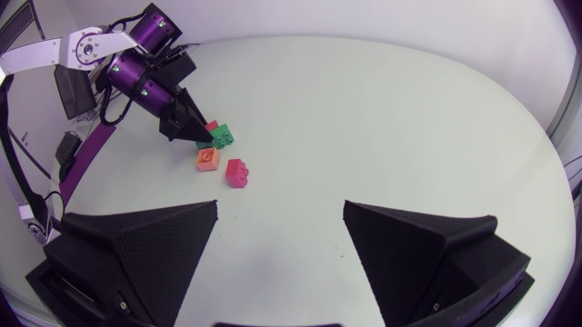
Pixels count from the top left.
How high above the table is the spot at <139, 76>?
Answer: ~18.4 centimeters
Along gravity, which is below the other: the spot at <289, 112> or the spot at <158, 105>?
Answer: The spot at <289, 112>
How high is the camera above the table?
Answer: ~24.8 centimeters
